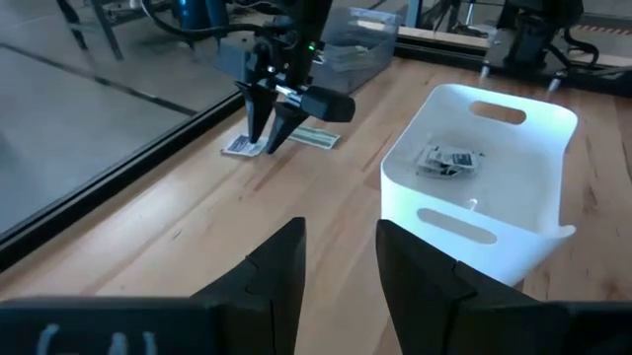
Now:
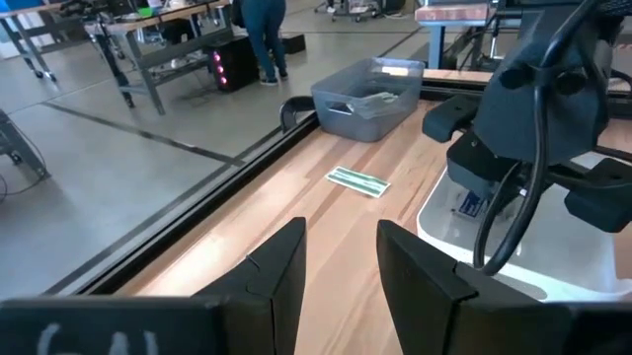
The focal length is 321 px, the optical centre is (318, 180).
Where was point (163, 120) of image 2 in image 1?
[121, 66]
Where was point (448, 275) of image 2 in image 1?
on the gripper
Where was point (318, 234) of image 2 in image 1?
[279, 183]
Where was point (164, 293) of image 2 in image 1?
[114, 235]
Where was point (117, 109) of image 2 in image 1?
[66, 50]
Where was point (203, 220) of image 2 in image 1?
[160, 164]
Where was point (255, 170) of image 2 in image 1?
[218, 115]
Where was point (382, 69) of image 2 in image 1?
[358, 23]
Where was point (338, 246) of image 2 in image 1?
[300, 194]
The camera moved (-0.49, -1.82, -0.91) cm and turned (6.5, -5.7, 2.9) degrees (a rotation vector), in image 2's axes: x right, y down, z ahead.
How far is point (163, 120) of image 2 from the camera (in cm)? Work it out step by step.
Same point in image 1: (121, 66)
Lens distortion: small
Without the rotation = (121, 66) rotated by (-6.5, 5.7, -2.9) degrees = (164, 119)
Disparity in x = 164 − 163 = 1 px, too small to triangulate
Depth by eye ≈ 314.1 cm
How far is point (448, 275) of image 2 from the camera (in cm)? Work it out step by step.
Same point in image 1: it moves with the camera, so can't triangulate
Depth by eye ≈ 6.8 cm
